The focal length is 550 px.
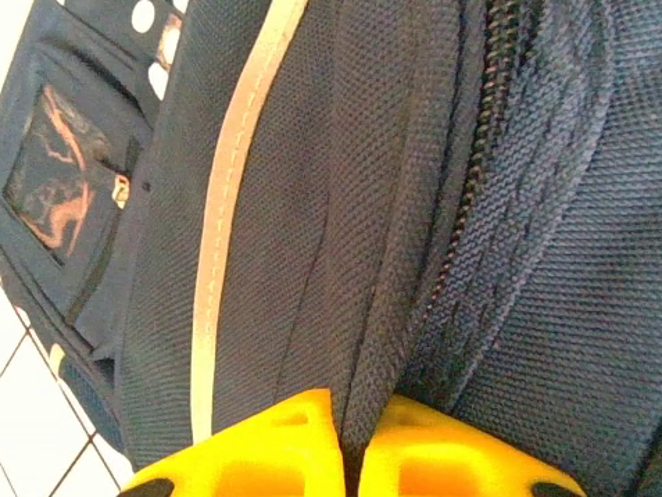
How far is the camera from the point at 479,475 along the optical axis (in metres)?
0.069

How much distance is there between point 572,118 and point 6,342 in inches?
18.30

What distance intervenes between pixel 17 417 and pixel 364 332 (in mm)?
435

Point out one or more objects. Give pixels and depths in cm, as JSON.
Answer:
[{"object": "bag fabric", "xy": [385, 300], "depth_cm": 7.6}]

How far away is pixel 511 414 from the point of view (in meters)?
0.080

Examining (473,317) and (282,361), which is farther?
(282,361)

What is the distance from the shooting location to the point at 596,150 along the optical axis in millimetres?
74

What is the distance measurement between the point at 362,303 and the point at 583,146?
3.8cm

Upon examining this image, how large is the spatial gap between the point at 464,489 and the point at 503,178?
4.1 centimetres

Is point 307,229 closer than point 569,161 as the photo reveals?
No

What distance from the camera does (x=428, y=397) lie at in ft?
0.277

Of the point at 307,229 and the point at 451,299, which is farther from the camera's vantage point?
the point at 307,229

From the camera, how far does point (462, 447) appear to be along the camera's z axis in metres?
0.072

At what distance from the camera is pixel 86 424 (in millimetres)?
383

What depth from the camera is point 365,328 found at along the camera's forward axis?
80 millimetres

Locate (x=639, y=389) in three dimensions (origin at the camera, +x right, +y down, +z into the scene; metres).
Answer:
(0.040, 0.018, 0.071)

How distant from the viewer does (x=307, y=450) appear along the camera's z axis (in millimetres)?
73

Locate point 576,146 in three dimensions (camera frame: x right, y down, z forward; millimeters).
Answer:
(34, -14, 73)
